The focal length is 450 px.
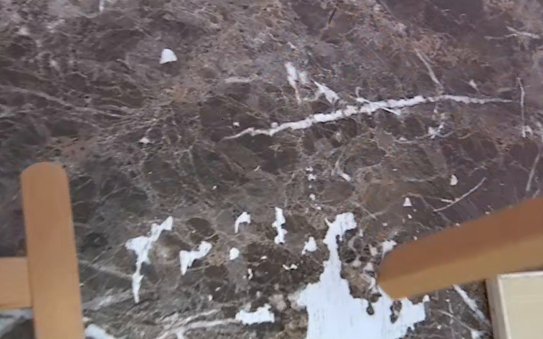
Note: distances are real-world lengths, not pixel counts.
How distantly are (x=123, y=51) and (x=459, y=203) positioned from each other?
0.262 metres

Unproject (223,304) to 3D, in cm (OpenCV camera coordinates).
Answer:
(-2.7, 6.9, 25.2)

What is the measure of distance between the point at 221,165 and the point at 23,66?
0.379 ft

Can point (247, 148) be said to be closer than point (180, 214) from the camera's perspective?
No

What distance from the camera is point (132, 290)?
233mm

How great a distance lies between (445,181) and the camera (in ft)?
1.139

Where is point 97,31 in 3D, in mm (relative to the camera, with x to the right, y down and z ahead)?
(-99, -74, 252)

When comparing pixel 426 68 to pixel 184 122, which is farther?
pixel 426 68

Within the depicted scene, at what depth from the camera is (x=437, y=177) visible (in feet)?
1.127

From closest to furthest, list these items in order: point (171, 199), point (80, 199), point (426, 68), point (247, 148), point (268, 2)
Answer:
point (80, 199) → point (171, 199) → point (247, 148) → point (268, 2) → point (426, 68)

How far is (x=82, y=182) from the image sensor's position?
233mm

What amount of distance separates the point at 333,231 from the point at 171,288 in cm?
10.8

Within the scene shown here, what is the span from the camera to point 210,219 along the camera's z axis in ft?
0.849

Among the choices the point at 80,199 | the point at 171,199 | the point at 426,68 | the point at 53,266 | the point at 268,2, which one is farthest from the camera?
the point at 426,68

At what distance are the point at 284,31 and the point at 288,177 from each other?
0.317 feet

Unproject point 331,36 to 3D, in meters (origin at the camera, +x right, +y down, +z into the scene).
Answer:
(0.043, -0.092, 0.328)

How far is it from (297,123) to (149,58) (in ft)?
0.330

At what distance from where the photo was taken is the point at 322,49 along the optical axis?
32.1 centimetres

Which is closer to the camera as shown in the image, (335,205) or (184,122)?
(184,122)

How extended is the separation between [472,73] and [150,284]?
0.310 m

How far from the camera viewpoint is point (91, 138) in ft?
0.783

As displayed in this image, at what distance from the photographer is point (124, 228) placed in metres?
0.237

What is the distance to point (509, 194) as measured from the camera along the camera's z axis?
37.6 centimetres
